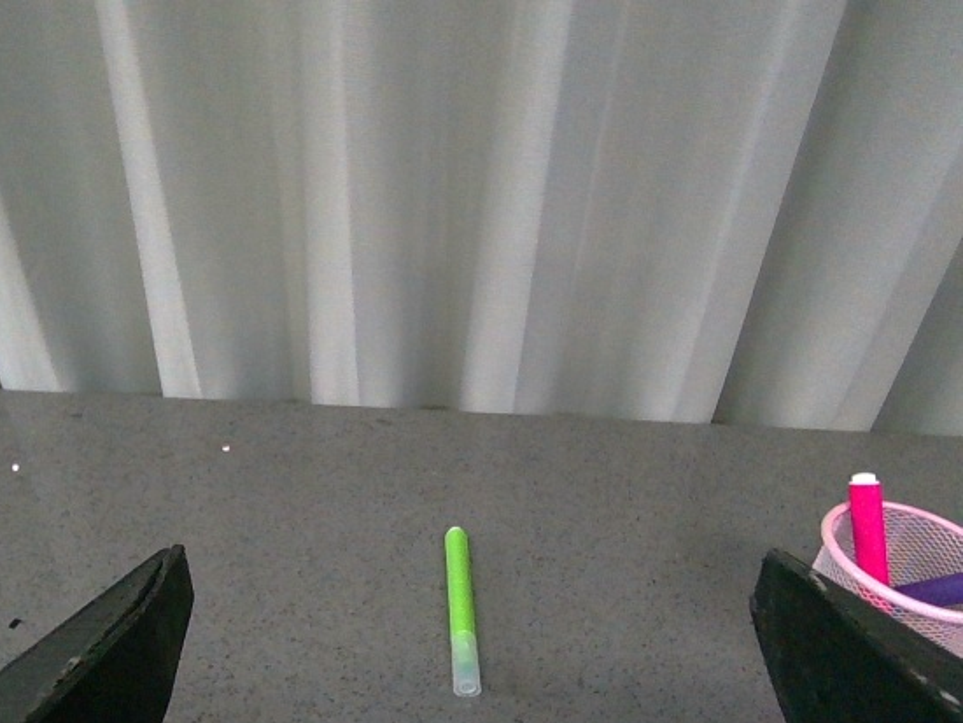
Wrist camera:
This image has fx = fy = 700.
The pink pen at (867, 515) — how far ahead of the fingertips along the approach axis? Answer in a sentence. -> Moving straight along its axis, the tool tip reaches the level of the pink pen at (867, 515) after 0.224 m.
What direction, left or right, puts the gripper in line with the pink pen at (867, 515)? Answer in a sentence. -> Compared with the jaws, the pink pen at (867, 515) is off to the right.
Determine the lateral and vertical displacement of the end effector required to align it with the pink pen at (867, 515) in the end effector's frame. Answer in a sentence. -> To center the pink pen at (867, 515) on the tool axis, the gripper moves 0.243 m right and 0.158 m down.
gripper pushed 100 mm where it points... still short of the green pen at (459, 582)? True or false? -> True.
